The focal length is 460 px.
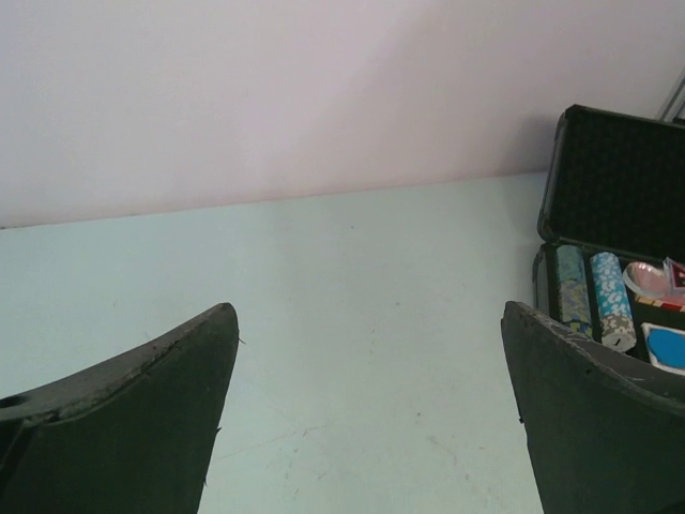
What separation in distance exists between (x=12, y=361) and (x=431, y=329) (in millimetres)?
493

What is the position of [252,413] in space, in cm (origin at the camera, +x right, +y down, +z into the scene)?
(-9.7, 17.1, 50.7)

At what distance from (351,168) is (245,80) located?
22.0 cm

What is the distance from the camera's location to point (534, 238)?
0.725m

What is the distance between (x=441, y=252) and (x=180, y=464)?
61.9cm

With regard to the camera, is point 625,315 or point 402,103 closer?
point 625,315

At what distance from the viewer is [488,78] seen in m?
0.692

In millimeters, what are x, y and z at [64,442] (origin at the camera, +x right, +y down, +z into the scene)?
(-40, 27, 69)

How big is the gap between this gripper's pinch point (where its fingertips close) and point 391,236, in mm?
568

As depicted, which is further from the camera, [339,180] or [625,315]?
[339,180]

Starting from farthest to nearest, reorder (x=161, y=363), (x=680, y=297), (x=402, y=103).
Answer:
(x=402, y=103) → (x=680, y=297) → (x=161, y=363)

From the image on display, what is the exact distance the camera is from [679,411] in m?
0.060

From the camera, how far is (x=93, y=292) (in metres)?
0.613

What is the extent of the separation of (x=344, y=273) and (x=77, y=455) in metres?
0.585

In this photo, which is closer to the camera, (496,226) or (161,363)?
(161,363)

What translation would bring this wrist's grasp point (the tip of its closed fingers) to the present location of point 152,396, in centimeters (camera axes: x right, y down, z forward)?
(-4.7, 1.0, -5.5)

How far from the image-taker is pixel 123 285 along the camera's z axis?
623mm

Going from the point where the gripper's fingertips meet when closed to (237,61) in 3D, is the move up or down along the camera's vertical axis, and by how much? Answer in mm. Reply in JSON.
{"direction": "up", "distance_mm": 268}

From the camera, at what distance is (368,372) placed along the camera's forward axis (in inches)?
21.56

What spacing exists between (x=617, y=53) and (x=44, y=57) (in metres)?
0.807

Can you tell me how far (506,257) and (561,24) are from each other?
35.3 cm

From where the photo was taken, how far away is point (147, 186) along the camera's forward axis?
69.8 centimetres

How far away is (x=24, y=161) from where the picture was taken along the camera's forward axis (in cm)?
63.1

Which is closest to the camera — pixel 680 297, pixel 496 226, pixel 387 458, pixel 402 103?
pixel 387 458

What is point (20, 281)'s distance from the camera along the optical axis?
622 mm

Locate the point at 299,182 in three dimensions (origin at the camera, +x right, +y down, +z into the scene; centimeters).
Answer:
(-6.8, -12.1, 75.4)

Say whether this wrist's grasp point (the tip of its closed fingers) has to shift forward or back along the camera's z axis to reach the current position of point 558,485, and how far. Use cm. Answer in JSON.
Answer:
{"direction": "back", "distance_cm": 4.8}
